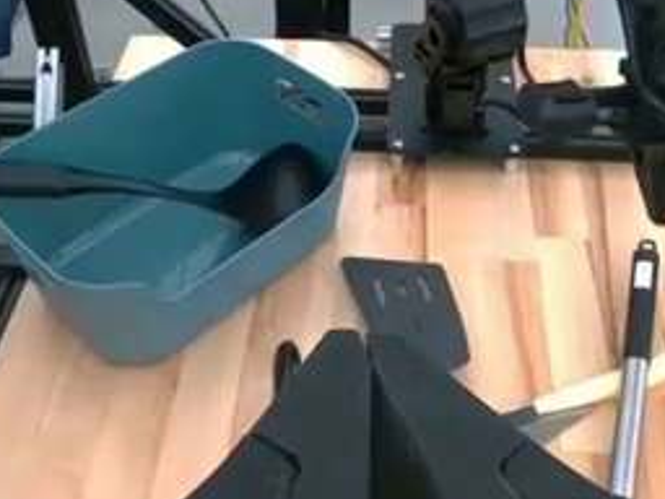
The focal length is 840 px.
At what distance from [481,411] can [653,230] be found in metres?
0.713

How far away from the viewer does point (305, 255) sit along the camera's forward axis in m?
0.710

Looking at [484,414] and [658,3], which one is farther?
[658,3]

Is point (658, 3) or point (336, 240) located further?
point (336, 240)

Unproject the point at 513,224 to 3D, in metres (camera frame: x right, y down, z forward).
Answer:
(0.158, -0.022, 0.749)

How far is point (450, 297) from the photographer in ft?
2.229

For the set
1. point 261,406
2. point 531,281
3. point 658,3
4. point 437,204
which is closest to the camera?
point 658,3

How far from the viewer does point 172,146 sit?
0.752m

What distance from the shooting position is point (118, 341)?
612 millimetres

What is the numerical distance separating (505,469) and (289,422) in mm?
20

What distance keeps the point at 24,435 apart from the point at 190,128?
30.2cm

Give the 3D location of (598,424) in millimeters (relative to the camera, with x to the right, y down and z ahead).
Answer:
(189, 124, 612)

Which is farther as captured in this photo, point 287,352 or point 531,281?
point 531,281

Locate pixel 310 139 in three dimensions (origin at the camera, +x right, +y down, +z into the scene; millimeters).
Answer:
(-20, -96, 732)

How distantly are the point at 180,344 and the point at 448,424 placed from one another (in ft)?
1.920

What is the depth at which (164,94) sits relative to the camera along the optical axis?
0.719 metres

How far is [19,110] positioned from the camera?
0.834m

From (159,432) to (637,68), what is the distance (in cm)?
40.0

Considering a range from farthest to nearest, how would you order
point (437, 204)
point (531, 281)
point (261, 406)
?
point (437, 204) → point (531, 281) → point (261, 406)

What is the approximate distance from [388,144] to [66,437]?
0.390 metres

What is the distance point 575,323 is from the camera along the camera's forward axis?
675mm

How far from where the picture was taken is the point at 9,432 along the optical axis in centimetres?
60.8

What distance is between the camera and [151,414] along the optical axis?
2.027ft
